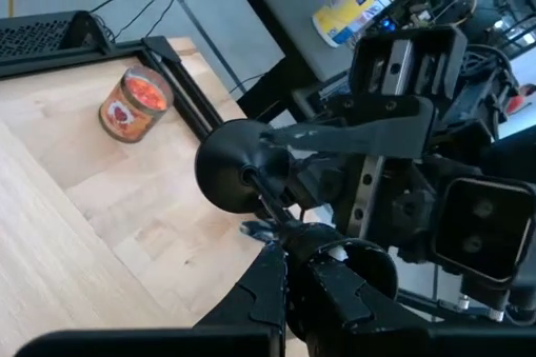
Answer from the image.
Input: Please tell me how long the orange-filled jar at x=137, y=104 is.
A: 5 cm
B: 11 cm
C: 7 cm
D: 3 cm
Output: B
